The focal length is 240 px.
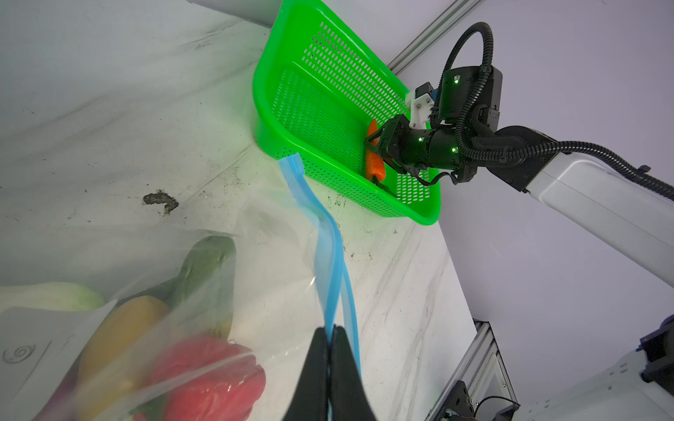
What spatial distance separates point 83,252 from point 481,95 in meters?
0.46

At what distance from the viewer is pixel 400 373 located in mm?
408

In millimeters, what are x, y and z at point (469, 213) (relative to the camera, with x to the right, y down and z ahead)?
(374, 15, 638)

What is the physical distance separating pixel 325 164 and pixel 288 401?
0.26 m

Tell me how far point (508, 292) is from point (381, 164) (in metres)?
0.47

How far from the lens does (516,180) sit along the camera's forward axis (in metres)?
0.28

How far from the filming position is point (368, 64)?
1.429 feet

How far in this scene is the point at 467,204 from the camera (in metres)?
0.64

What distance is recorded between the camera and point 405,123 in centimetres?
39.9

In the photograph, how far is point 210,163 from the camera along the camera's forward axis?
304 mm

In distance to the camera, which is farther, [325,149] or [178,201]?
[325,149]

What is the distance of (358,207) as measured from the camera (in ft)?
1.48

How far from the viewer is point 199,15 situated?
0.35 meters

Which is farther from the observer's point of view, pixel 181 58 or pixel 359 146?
pixel 359 146

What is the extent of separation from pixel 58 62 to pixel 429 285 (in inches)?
25.36

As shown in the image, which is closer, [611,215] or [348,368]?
[348,368]

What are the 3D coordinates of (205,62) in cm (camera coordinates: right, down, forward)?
(-17.8, -19.1, 33.5)
